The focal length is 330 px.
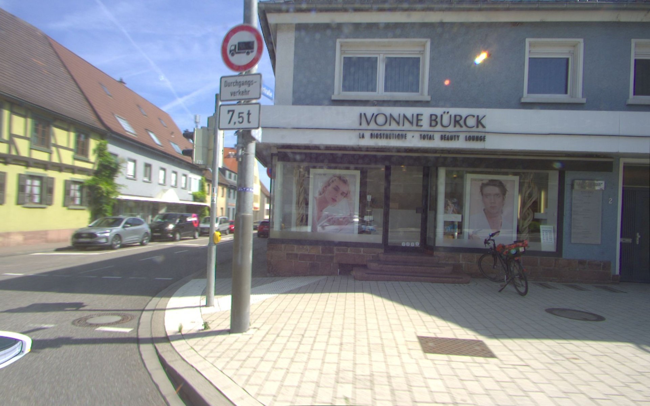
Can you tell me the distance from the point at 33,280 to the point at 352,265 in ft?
24.9

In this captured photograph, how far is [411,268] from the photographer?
25.2 feet

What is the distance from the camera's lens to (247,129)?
434cm

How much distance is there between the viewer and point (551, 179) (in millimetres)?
9535

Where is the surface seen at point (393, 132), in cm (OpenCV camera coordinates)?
(145, -156, 707)

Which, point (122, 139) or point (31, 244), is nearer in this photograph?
point (31, 244)

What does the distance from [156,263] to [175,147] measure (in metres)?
20.5

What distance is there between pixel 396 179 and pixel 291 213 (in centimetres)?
389

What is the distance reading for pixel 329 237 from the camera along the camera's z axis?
842 cm

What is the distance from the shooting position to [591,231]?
7.64 metres

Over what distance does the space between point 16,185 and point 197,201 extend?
19.3 meters

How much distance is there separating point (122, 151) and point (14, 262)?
1241 centimetres

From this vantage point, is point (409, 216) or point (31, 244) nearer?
point (409, 216)

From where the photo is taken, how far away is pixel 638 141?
6585mm

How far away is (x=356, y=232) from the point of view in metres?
8.90

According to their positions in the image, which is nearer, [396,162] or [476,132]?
[476,132]

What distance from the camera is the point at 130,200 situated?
71.2 ft

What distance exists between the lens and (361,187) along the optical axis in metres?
8.89

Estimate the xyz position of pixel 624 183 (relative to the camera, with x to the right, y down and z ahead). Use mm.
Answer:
(6833, -558, 7600)

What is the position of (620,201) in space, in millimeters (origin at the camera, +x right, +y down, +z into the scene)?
(6741, -177, 7592)

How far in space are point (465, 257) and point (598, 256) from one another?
2.93 metres

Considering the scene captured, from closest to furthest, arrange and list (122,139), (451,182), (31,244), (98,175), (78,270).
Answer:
(78,270) < (451,182) < (31,244) < (98,175) < (122,139)

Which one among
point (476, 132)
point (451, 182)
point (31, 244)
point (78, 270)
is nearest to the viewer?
point (476, 132)
